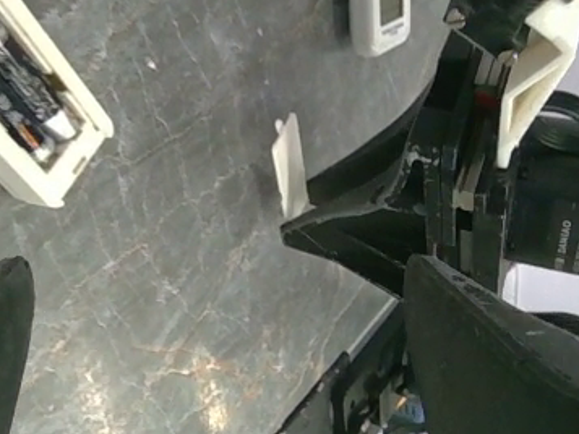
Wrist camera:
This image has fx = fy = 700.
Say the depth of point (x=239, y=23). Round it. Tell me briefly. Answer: Point (x=239, y=23) lies at roughly 30 cm from the camera.
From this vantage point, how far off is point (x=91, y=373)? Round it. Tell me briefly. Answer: The distance from the camera to point (x=91, y=373) is 26 cm.
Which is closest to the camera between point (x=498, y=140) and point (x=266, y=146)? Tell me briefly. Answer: Of point (x=498, y=140) and point (x=266, y=146), the one in front from the camera's view is point (x=498, y=140).
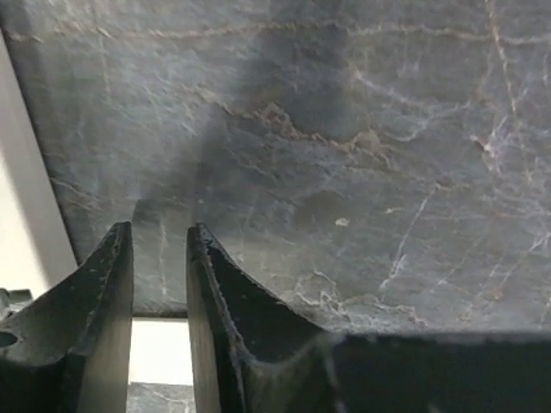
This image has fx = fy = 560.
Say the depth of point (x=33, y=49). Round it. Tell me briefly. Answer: Point (x=33, y=49) lies at roughly 13 cm from the camera.
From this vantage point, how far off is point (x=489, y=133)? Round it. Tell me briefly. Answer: The distance from the camera to point (x=489, y=133) is 14 cm.
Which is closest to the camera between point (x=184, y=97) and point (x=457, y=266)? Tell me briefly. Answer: Of point (x=184, y=97) and point (x=457, y=266), the one in front from the camera's view is point (x=184, y=97).
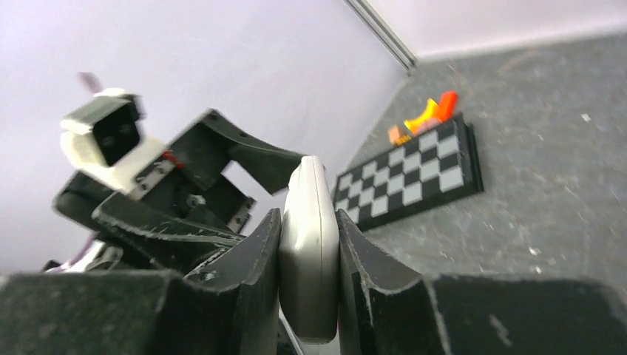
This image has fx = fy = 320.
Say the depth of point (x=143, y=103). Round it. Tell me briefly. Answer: Point (x=143, y=103) lies at roughly 70 cm from the camera.
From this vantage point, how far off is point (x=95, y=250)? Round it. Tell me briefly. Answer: The distance from the camera to point (x=95, y=250) is 38 cm.
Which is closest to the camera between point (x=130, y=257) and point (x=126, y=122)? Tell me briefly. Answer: Of point (x=130, y=257) and point (x=126, y=122), the one in front from the camera's view is point (x=126, y=122).
